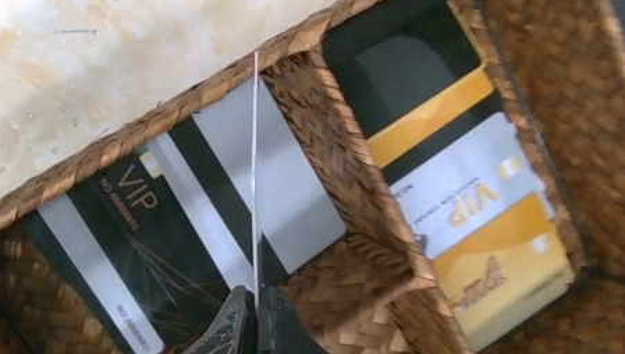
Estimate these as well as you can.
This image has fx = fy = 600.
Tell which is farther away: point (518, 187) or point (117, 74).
point (518, 187)
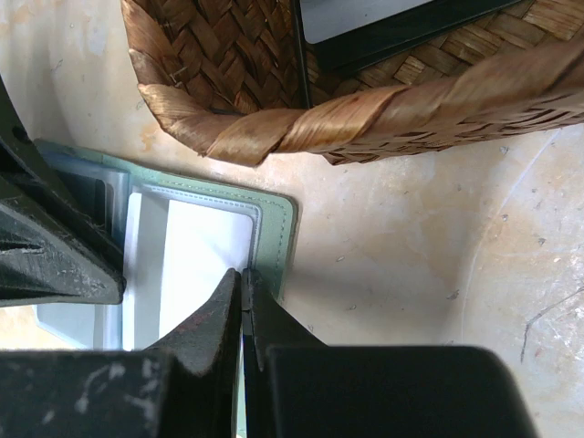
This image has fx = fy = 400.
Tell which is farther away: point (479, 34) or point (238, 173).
point (238, 173)
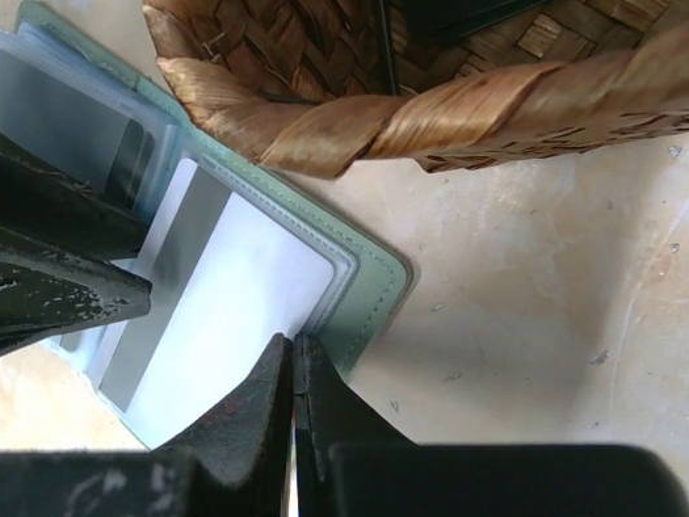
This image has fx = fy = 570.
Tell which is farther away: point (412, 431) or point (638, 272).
point (412, 431)
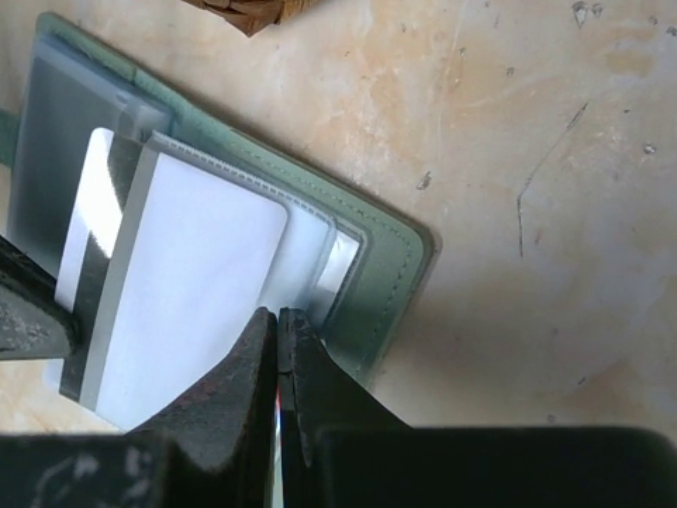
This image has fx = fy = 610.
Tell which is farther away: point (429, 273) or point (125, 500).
point (429, 273)
